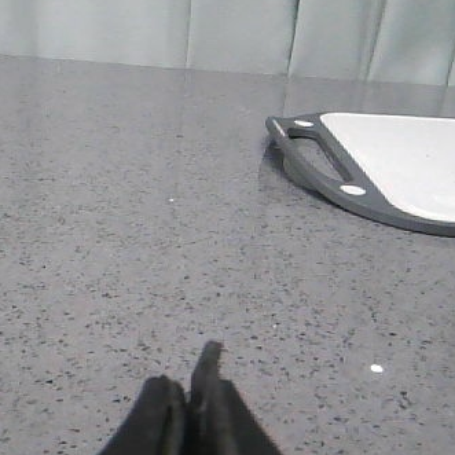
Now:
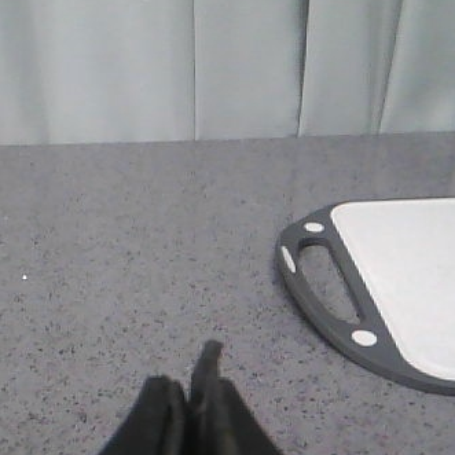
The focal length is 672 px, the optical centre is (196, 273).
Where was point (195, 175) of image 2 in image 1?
[185, 88]
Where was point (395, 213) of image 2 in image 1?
[383, 122]
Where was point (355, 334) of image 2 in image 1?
[344, 187]
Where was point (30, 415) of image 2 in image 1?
[6, 217]
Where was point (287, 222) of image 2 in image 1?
[278, 116]
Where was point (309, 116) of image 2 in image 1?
[301, 55]
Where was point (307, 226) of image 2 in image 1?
[296, 121]
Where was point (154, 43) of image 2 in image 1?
out of view
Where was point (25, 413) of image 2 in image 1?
[0, 215]
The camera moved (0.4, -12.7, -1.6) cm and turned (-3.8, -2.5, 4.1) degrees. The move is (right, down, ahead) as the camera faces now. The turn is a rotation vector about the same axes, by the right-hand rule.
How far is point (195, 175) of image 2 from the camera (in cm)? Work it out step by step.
Match in image 1: (185, 88)
Lens distortion: small
With the camera's turn undone = (185, 88) rotated by (3.8, 2.5, -4.1) degrees = (199, 39)
Disparity in y = 39 − 175 = -136 px
Pixels from centre = 39 − 273 = -234 px
Depth = (focal length × move down − pixels from centre × move ahead) / disparity = (672 × (-12.7) − (-234) × (-1.6)) / (-136) = (-8534.4 − 374.4) / (-136) = -8908.8 / (-136) = 65.5 cm
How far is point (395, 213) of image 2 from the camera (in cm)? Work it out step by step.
Match in image 1: (383, 122)
Lens distortion: small
With the camera's turn undone = (383, 122) rotated by (3.8, 2.5, -4.1) degrees = (405, 58)
Disparity in y = 58 − 213 = -155 px
Pixels from centre = 58 − 273 = -215 px
Depth = (focal length × move down − pixels from centre × move ahead) / disparity = (672 × (-12.7) − (-215) × (-1.6)) / (-155) = (-8534.4 − 344) / (-155) = -8878.4 / (-155) = 57.3 cm
